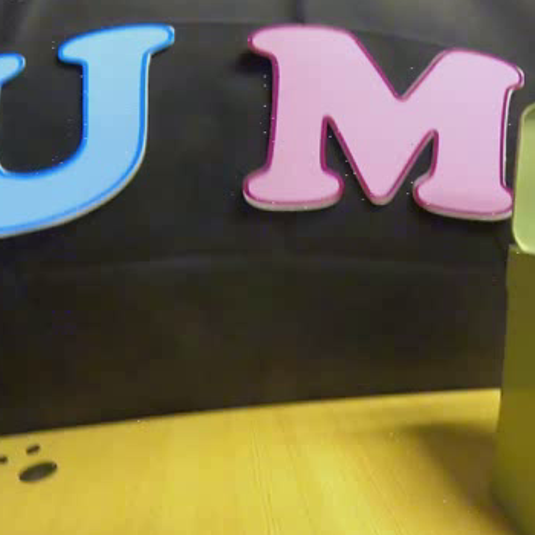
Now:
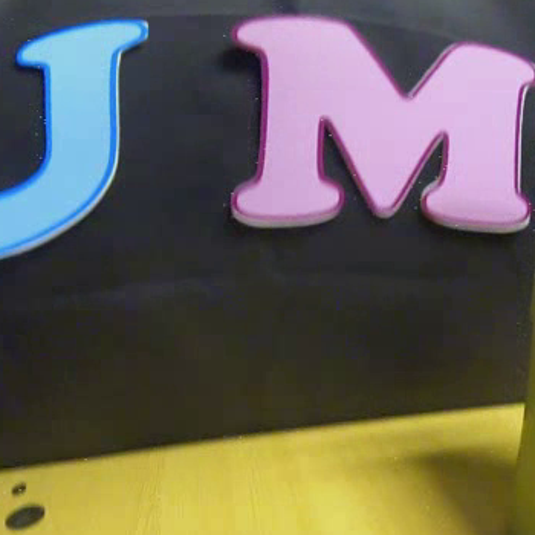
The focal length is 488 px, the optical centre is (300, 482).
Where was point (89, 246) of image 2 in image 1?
[116, 223]
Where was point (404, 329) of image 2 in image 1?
[398, 309]
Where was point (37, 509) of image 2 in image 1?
[50, 465]
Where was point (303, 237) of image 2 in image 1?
[307, 221]
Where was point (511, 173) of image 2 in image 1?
[496, 167]
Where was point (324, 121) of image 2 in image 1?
[327, 118]
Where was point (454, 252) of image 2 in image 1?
[444, 238]
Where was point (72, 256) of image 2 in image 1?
[98, 232]
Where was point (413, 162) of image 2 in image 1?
[406, 156]
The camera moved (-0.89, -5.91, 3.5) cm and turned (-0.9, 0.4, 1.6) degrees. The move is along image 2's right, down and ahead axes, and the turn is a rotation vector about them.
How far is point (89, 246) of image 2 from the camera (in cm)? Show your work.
Same point in image 1: (116, 223)
Lens distortion: too large to triangulate
Depth ≈ 40.2 cm
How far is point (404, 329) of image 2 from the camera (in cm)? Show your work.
Same point in image 1: (398, 309)
Lens distortion: too large to triangulate
Depth ≈ 55.4 cm
